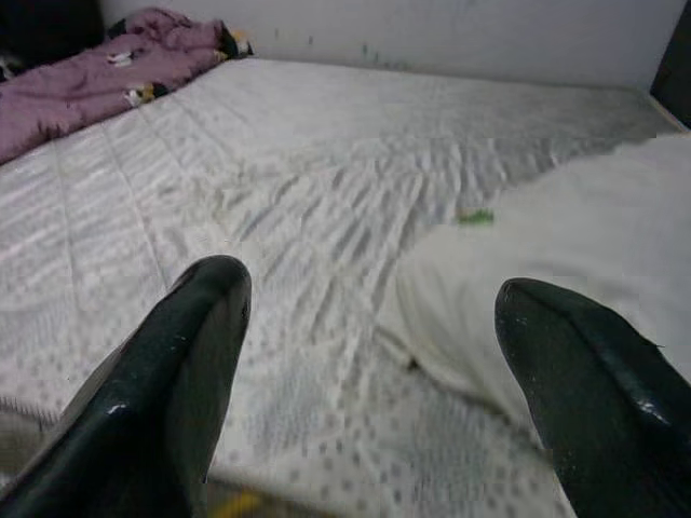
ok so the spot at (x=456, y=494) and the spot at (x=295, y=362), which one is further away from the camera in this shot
spot at (x=295, y=362)
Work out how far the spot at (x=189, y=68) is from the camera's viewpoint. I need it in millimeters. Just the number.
1296
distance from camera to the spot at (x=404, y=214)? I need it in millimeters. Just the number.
695
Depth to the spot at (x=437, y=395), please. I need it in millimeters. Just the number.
421
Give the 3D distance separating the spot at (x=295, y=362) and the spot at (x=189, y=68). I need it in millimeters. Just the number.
1155
